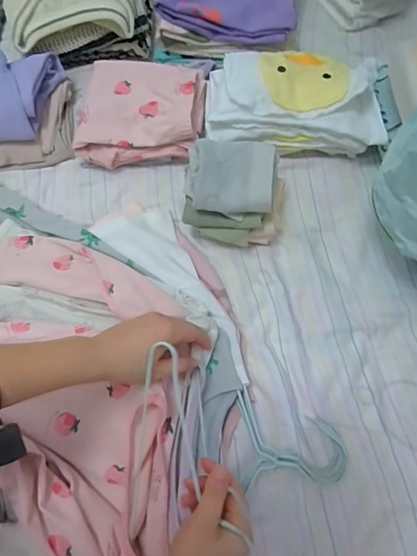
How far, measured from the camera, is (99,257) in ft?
1.547

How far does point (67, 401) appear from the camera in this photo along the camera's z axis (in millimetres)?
462

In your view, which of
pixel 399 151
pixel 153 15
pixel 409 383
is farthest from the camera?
pixel 153 15

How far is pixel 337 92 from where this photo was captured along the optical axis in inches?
20.29

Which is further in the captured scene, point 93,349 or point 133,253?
point 133,253

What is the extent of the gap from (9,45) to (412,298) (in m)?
0.760

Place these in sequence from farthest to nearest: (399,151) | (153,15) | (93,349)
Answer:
(153,15) > (399,151) > (93,349)

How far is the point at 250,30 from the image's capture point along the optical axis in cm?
56.0

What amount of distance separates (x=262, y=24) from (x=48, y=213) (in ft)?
1.347

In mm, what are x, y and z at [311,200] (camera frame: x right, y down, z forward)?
(147, -111, 561)

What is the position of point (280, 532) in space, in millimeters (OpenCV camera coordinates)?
(80, 286, 438)

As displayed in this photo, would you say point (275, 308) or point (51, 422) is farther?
point (275, 308)

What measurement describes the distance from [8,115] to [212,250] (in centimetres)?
33.8

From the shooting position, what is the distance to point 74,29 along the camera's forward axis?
0.565m

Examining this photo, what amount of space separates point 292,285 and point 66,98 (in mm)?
447

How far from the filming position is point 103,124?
536mm

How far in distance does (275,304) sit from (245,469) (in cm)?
20.2

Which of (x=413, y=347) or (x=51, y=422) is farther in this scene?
(x=413, y=347)

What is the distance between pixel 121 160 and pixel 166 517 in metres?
0.457

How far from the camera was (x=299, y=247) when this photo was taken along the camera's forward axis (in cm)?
53.3

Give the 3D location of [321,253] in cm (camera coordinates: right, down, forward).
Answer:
(15.3, -3.3, 53.4)

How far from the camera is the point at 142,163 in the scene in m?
0.569

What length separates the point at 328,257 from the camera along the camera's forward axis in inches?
20.98
